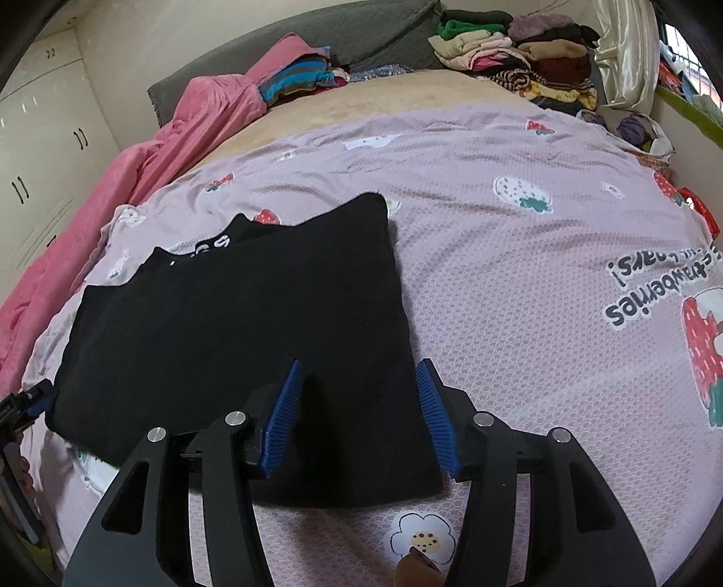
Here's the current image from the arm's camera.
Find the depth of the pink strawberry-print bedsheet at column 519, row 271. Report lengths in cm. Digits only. 17.3
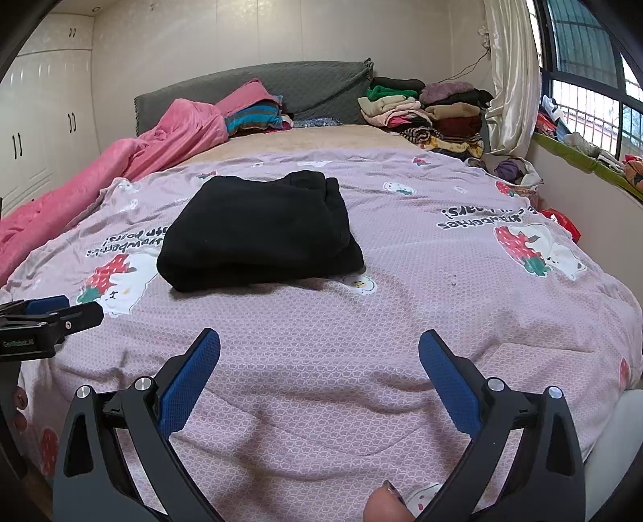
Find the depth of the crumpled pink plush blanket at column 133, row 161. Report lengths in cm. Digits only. 76.5
